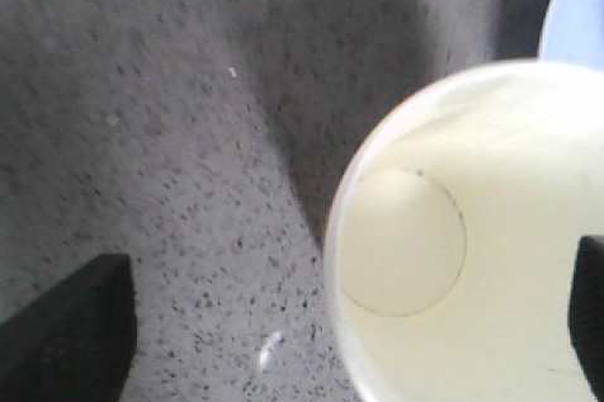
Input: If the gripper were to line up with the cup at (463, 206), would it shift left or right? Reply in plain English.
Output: Pretty sure it's right.
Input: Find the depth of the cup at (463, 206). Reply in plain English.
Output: I'd estimate 249 mm.
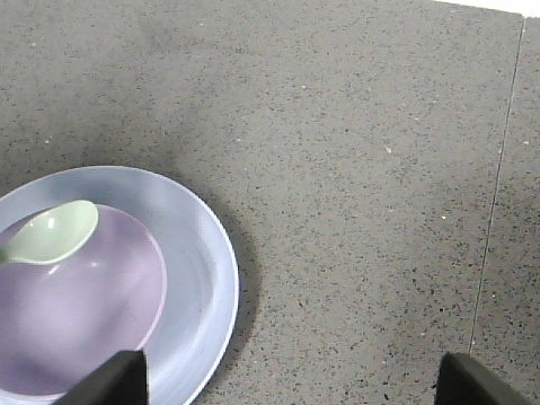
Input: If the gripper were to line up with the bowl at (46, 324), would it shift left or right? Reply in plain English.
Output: Pretty sure it's left.
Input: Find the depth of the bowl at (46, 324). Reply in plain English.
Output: I'd estimate 397 mm.
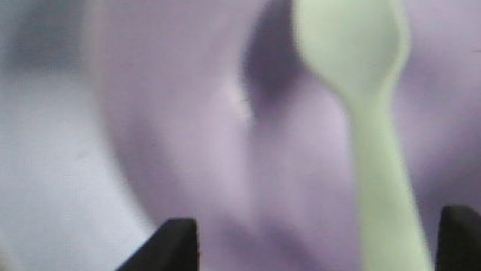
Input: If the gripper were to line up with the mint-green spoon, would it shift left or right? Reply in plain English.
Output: Pretty sure it's right.
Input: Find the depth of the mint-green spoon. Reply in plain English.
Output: I'd estimate 173 mm.
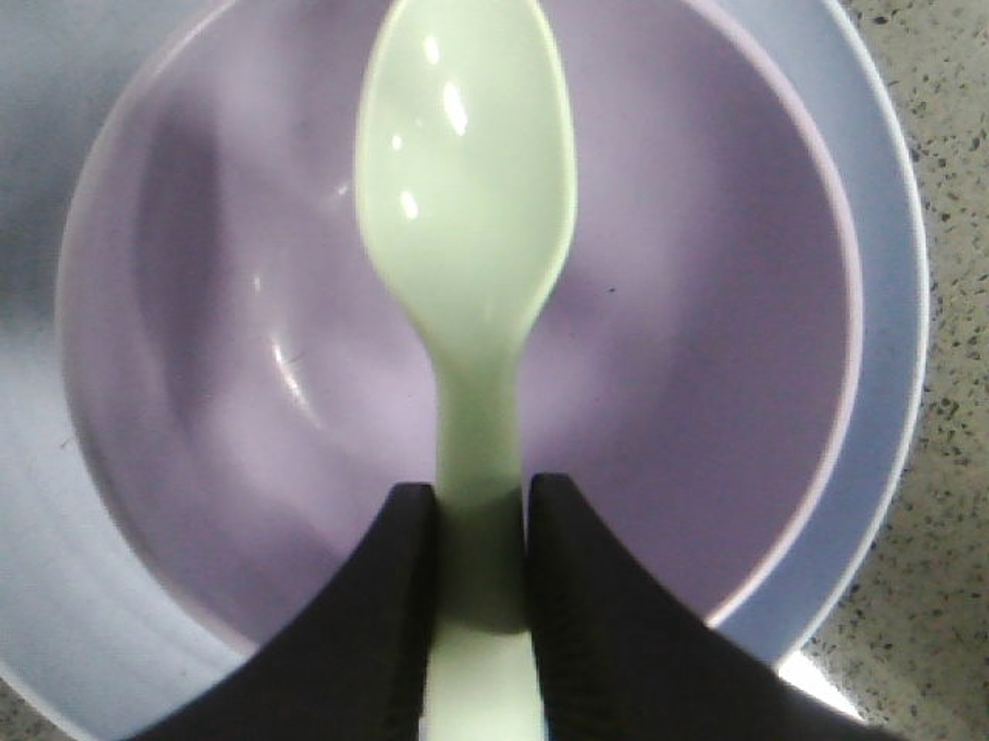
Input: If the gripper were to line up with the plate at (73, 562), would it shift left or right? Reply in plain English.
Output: Pretty sure it's left.
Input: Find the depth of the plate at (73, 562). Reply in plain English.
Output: I'd estimate 166 mm.
